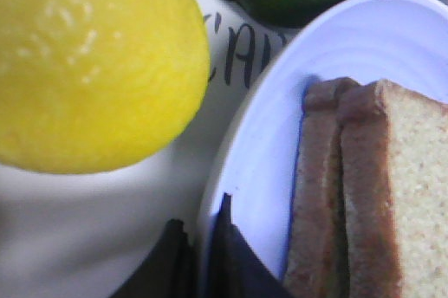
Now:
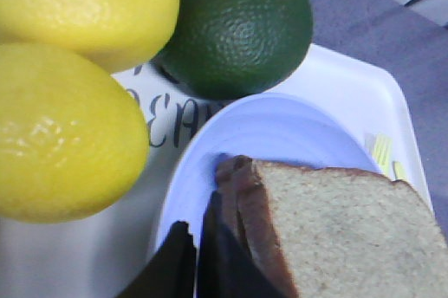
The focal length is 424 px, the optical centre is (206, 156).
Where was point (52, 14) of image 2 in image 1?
out of view
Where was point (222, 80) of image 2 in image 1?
out of view
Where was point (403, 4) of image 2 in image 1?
out of view
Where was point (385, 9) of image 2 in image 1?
out of view
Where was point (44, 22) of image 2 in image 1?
out of view
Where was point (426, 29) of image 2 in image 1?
out of view
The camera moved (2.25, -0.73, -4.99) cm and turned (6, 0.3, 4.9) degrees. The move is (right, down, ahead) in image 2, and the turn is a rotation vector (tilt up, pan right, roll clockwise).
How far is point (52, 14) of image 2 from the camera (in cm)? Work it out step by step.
In image 1: out of view, so can't triangulate
Depth ≈ 14.7 cm
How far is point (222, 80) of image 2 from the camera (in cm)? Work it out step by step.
In image 1: out of view, so can't triangulate
Depth ≈ 21.3 cm
